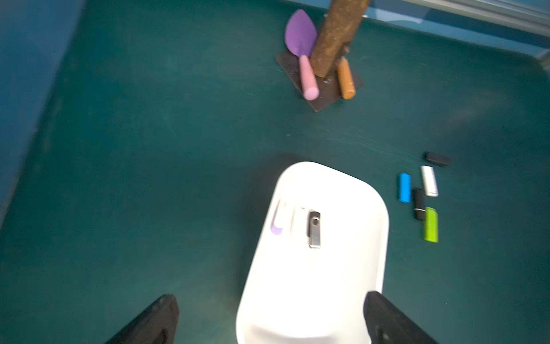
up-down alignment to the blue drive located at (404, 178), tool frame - down by 69 mm
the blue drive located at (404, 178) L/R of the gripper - right
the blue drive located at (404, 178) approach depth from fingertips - 254 mm
